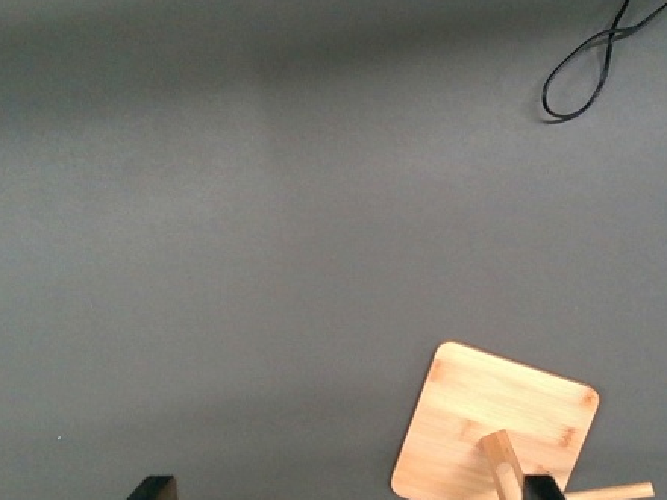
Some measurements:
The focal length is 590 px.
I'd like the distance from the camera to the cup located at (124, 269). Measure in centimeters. I can't tell, because I don't see any cup.
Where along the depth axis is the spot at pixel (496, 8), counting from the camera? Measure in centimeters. 52.7 centimetres.
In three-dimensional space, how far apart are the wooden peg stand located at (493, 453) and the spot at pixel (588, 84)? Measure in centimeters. 34.2 centimetres.
